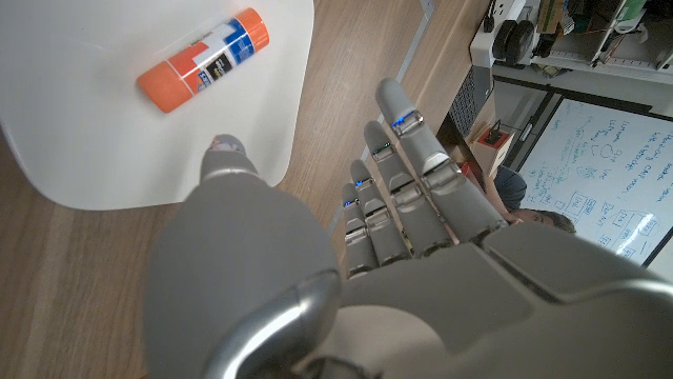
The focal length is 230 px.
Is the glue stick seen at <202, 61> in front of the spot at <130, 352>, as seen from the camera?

Yep.

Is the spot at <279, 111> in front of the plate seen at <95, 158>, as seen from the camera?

Nope.

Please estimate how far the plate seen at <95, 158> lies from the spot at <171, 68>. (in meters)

0.084 m.

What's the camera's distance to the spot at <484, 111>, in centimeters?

98.8 cm.

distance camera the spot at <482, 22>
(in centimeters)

52.3 cm.

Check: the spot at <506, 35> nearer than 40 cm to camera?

Nope.

